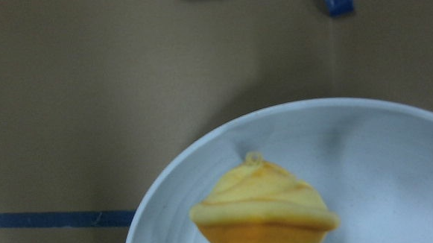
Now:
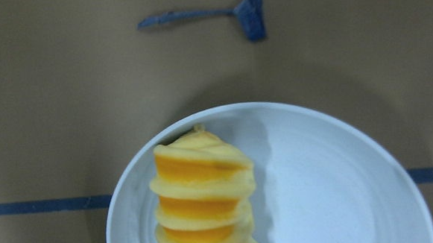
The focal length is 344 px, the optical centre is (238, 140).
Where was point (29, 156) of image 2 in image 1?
[27, 157]
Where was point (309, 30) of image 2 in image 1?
[416, 4]
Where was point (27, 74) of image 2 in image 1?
[28, 53]
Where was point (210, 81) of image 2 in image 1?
[271, 69]
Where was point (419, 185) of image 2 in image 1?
out of view
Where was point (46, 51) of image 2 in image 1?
[55, 23]
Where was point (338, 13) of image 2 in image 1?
out of view
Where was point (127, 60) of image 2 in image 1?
[160, 38]
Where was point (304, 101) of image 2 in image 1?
[399, 101]
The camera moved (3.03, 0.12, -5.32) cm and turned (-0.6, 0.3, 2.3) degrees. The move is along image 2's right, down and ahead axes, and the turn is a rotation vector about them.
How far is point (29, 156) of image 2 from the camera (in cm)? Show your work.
In image 1: (27, 157)
Lens distortion: small
With the camera's turn undone = (27, 157) rotated by (0.6, -0.3, -2.3) degrees = (25, 162)
Parallax in y = 162 - 156 = 6 px, too small to triangulate
Depth by eye ≈ 25.2 cm
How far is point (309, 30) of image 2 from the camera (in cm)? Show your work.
In image 1: (416, 4)
Lens distortion: small
With the camera's turn undone = (416, 4) rotated by (0.6, -0.3, -2.3) degrees = (409, -7)
Parallax in x = 409 - 309 = 100 px
Pixels from centre = 409 - 238 = 171 px
Depth = (focal length · move right - pixels from centre · move ahead) / parallax = (344 · 3.03 - 171 · (-5.32)) / 100 = (1042.32 - (-909.72)) / 100 = 1952.04 / 100 = 19.5 cm
